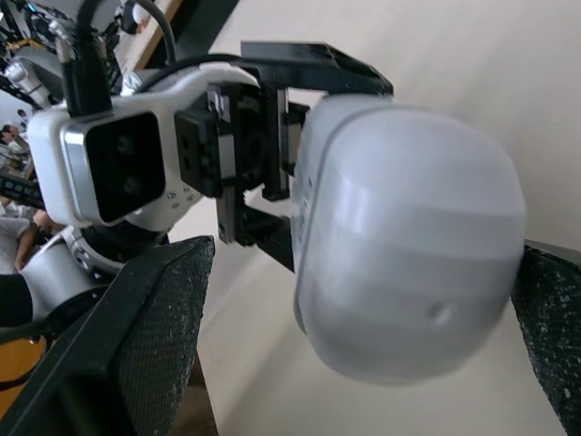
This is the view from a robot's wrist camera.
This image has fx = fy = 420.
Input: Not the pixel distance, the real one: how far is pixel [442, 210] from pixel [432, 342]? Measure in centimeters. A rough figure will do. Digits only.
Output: 3
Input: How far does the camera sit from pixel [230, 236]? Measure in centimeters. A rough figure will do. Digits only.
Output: 20
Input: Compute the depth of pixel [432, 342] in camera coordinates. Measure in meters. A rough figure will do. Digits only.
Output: 0.09
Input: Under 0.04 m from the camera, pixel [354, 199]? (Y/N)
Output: N
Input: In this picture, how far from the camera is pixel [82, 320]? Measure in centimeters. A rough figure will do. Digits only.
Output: 6
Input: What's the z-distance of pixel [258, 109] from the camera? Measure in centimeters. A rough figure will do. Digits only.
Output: 18
